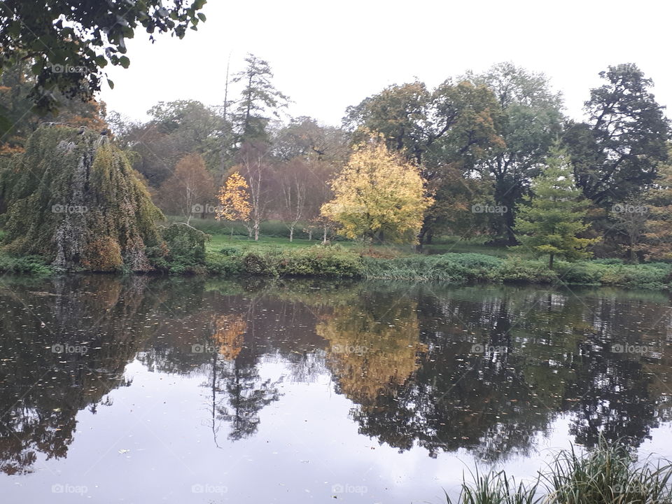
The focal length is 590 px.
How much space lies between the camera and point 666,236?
1278 inches

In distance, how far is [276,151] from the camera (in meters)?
54.6

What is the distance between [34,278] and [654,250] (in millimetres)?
30601

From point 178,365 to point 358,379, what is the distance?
9.86ft

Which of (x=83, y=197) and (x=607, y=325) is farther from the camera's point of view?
(x=83, y=197)

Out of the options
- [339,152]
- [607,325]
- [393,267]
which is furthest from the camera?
[339,152]

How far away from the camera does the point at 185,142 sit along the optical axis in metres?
48.0

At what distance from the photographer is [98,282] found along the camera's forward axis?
20.1 m

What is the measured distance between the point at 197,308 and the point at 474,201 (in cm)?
2422

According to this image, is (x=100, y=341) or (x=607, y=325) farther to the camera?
(x=607, y=325)

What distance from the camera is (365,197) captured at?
93.1 ft

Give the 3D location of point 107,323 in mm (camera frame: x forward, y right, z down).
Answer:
(12727, -4972, 1561)

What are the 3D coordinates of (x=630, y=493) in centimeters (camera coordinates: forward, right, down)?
(412, 207, 170)

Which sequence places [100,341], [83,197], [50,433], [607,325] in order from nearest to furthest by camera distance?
[50,433]
[100,341]
[607,325]
[83,197]

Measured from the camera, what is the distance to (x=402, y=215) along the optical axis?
2814 centimetres

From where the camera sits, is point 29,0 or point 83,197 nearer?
point 29,0

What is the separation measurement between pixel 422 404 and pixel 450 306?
10.9m

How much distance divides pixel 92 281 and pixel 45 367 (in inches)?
469

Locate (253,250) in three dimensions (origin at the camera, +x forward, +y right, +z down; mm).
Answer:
(26688, -3752, -80)

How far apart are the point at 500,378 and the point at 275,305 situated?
8.44 m

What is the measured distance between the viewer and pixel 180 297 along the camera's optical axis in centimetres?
1784

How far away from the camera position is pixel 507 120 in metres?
38.6

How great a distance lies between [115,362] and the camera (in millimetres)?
9672
